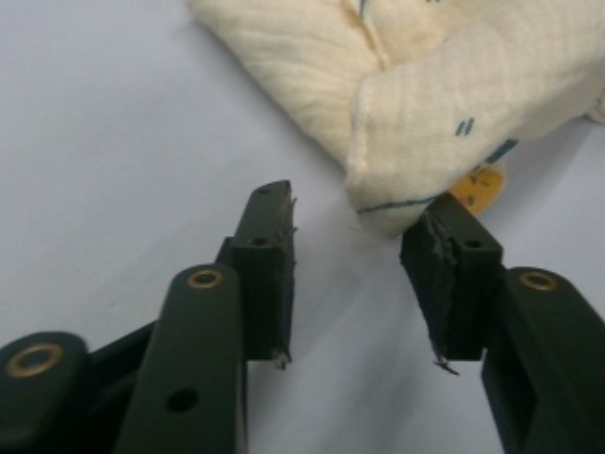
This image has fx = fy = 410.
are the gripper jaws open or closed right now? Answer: open
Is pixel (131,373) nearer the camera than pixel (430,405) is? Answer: Yes.
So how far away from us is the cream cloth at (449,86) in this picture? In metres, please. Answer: 0.082
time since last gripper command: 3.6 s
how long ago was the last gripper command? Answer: 3.6 s
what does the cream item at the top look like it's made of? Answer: thin woven fabric, like cotton muslin
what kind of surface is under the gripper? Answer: a plain white, smooth surface
